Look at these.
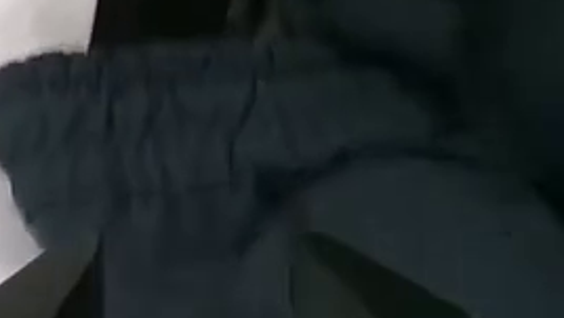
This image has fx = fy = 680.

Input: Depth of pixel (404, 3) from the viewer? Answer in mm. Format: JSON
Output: {"result_mm": 215}
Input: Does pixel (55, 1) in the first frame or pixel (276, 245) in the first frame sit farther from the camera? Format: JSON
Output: {"result": "pixel (55, 1) in the first frame"}
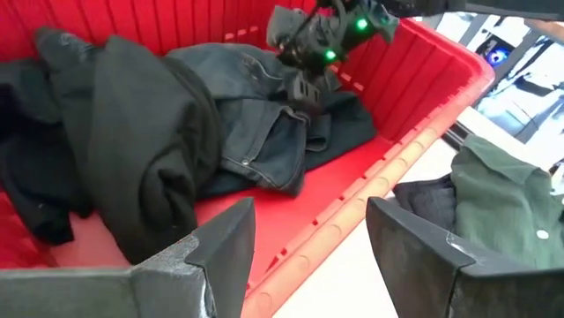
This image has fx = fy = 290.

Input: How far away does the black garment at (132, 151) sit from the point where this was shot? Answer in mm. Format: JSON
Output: {"result_mm": 272}
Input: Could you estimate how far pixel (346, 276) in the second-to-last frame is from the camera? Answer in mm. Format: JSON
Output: {"result_mm": 89}
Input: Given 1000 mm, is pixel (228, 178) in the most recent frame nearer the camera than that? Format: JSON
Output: {"result": true}
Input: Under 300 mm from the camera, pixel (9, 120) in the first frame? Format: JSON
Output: {"result": true}
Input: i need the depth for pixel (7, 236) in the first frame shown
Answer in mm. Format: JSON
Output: {"result_mm": 209}
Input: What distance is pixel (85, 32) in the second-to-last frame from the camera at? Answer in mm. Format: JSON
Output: {"result_mm": 247}
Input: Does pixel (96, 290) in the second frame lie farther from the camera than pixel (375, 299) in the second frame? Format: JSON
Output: {"result": false}
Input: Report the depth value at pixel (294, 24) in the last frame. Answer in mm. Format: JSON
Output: {"result_mm": 381}
